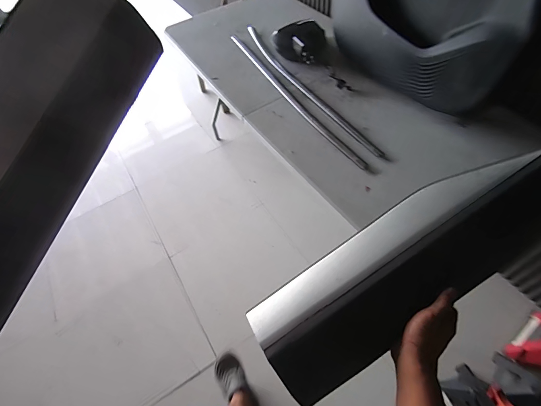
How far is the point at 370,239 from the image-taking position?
1.635 feet

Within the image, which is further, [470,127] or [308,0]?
[308,0]

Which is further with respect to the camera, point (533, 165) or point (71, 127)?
point (533, 165)

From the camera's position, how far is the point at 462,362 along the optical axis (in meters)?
1.215

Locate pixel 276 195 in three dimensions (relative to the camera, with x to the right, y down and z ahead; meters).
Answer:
(0.032, -0.043, 1.674)

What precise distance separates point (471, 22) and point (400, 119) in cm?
32.5

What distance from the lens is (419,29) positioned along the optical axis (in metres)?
1.033

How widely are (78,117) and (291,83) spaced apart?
3.206 feet

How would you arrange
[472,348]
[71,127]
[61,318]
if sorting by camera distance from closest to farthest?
[71,127]
[472,348]
[61,318]

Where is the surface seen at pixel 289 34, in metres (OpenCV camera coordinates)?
(0.080, -0.699, 1.258)

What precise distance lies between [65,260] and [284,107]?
1.440 m

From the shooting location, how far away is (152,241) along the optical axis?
196.9cm

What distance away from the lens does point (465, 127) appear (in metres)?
0.980

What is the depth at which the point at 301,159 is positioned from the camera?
39.50 inches

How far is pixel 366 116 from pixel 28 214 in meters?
1.031

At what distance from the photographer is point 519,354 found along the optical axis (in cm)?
119.0

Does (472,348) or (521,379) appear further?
(472,348)

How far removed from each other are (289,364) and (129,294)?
157.9cm

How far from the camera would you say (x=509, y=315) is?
4.053ft

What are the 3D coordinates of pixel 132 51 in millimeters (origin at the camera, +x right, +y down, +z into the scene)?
(-198, -218, 440)

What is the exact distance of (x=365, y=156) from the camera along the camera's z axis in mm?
981

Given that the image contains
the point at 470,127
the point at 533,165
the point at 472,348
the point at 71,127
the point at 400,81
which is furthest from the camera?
the point at 472,348

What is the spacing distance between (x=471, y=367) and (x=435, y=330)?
1088 millimetres
